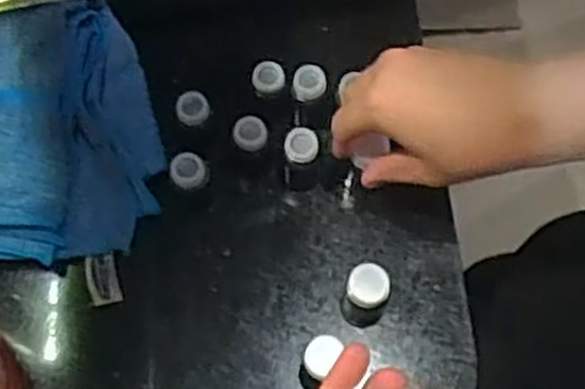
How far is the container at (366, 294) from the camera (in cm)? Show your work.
Edge pixels: (366, 262), (366, 327)
True span ≈ 4.2 cm
Span in pixels = 327 - 262 = 65 px
Focal length ≈ 830 px
Distance from the camera = focal length × true span / span in pixels = 830 × 4.2 / 65 = 53.6 cm
